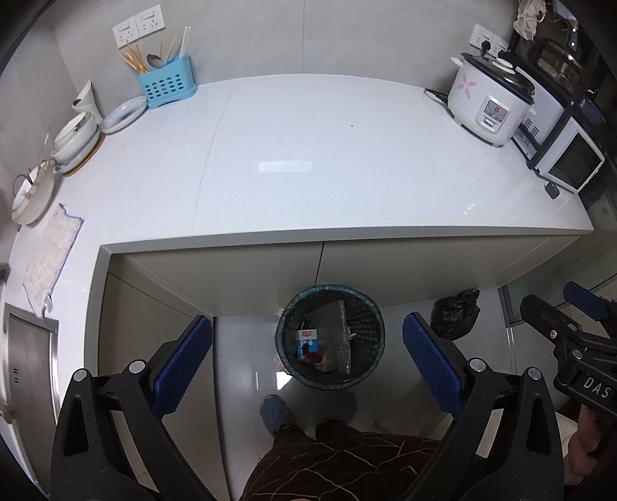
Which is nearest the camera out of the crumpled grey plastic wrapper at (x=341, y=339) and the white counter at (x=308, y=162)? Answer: white counter
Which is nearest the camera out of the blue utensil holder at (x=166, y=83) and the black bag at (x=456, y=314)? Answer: blue utensil holder
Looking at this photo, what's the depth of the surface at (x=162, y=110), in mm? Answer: 494
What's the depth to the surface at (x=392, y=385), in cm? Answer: 96.4
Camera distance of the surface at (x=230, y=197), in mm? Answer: 353
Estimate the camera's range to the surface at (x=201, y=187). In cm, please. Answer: 36.2
